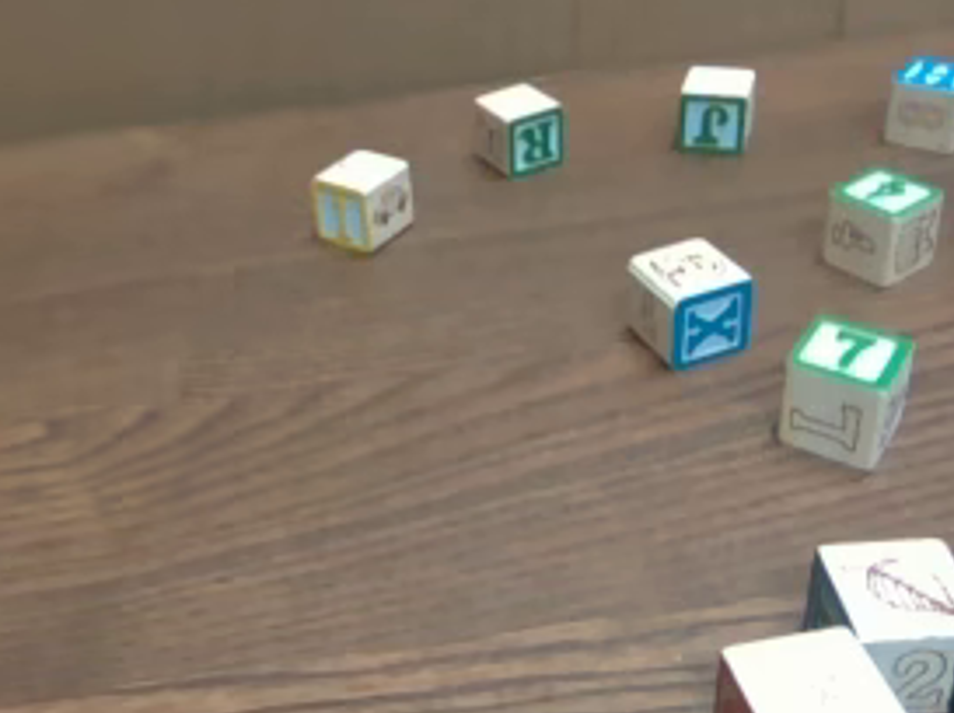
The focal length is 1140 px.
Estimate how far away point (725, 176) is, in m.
0.503
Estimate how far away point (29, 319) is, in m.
0.462
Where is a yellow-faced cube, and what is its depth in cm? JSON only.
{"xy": [365, 197], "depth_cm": 46.2}
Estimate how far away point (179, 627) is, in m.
0.315
